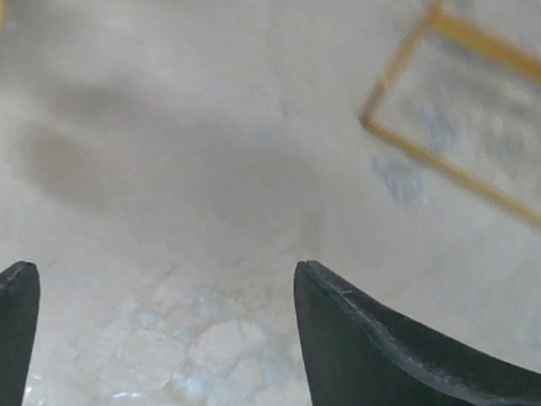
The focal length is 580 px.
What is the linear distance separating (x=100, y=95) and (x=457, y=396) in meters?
0.33

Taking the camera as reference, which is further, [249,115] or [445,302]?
[249,115]

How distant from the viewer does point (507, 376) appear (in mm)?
82

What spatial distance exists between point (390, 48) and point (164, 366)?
232mm

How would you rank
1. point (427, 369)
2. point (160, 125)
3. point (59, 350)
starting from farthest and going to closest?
point (160, 125)
point (59, 350)
point (427, 369)

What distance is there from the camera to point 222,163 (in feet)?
1.15

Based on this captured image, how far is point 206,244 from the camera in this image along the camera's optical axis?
1.119 feet

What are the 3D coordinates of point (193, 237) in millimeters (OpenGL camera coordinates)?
(-47, -21, -342)

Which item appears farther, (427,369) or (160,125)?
(160,125)

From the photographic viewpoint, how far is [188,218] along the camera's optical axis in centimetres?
34.4

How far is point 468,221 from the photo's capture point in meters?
0.34

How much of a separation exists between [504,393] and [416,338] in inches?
1.07

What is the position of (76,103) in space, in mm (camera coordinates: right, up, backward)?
(-126, 65, -359)

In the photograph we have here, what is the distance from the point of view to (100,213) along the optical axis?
0.34 m

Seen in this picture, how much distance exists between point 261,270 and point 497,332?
130mm

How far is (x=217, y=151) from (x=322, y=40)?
9.4 cm

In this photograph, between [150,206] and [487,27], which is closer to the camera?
[150,206]

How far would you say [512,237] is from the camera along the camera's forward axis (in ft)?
1.12

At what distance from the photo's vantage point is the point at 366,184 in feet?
1.14

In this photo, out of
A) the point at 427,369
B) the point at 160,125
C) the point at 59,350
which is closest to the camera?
the point at 427,369

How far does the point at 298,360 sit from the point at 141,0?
0.25 m

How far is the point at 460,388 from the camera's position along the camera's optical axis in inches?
2.94

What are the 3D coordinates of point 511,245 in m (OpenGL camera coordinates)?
(0.129, -0.024, -0.342)
